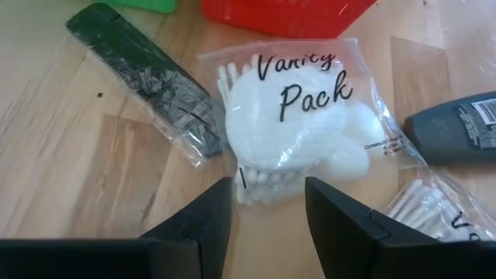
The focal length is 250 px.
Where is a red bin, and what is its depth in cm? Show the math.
Position in the image: (295, 18)
Edge pixels: (209, 18), (356, 18)
Size in pixels = 356 − 209 = 147 px
Actual size ≈ 9.1 cm
Distance = focal length × actual size ÷ size in pixels = 250 × 9.1 ÷ 147 = 15.5 cm
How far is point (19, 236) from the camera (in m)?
0.110
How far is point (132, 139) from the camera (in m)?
0.133
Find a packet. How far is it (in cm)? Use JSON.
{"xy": [311, 124], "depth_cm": 11.5}
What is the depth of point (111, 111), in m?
0.137
